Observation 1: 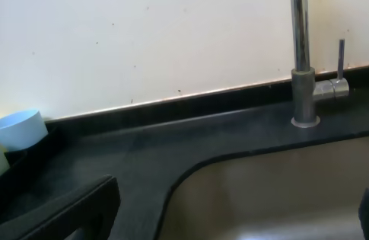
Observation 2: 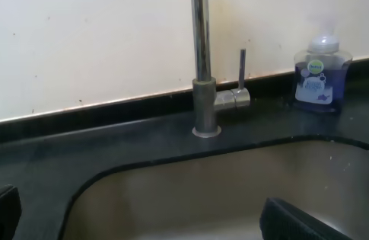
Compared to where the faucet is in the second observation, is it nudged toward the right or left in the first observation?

Right

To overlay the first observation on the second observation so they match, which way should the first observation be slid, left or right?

Left

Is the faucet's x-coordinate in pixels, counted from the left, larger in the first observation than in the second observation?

Yes

